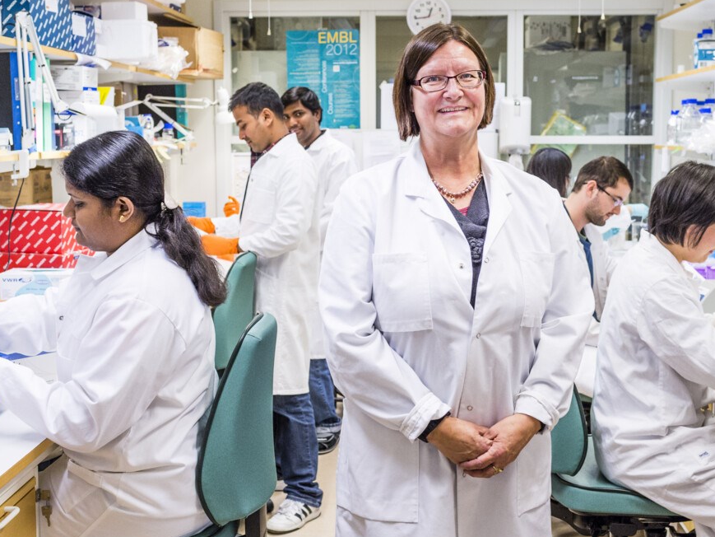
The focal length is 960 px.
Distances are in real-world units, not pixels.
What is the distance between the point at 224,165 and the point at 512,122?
1806 mm

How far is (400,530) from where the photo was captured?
176 centimetres

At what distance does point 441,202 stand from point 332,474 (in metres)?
2.23

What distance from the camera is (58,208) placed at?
3.40 m

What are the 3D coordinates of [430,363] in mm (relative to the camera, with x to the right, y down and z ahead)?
(135, 175, 1774)

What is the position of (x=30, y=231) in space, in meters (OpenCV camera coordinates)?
(-1.13, -0.13, 3.35)

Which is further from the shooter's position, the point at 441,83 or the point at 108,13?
the point at 108,13

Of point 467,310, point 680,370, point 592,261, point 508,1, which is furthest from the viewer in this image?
point 508,1

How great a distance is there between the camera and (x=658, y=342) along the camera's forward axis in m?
2.18

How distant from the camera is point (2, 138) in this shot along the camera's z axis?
9.81 feet

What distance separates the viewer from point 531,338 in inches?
71.8

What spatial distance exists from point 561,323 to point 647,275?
0.48 metres

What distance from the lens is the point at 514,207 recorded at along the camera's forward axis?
72.7 inches

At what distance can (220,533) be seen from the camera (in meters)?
1.97

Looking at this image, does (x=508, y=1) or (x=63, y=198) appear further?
(x=508, y=1)

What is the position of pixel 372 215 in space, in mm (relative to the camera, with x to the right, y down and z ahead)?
(28, -100, 1823)

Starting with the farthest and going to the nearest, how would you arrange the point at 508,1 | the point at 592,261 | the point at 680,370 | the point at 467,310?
the point at 508,1
the point at 592,261
the point at 680,370
the point at 467,310

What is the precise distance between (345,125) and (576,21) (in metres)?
1.57

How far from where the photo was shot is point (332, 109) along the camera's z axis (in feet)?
19.7

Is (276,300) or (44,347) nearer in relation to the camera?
(44,347)

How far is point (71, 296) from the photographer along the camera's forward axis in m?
2.00

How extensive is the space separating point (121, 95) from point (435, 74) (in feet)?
10.7

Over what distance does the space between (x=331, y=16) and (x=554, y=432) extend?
4325mm
